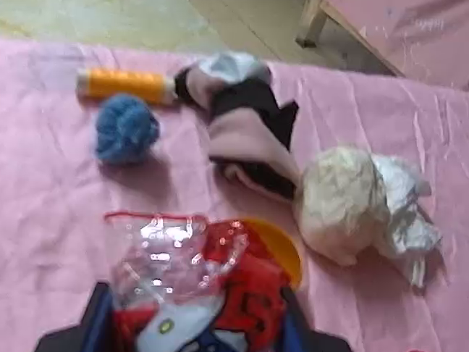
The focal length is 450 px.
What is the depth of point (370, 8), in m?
1.50
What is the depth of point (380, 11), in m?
1.47
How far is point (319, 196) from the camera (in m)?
0.20
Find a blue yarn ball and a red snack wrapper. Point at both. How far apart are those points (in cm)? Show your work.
Blue yarn ball: pixel (127, 130), depth ≈ 20.1 cm
Red snack wrapper: pixel (200, 306), depth ≈ 10.0 cm
Gap in the image plane ≈ 6.3 cm
Depth gap = 20.1 - 10.0 = 10.1 cm
Distance = √(gap in the image plane² + depth gap²) = √(6.3² + 10.1²) = 11.9 cm
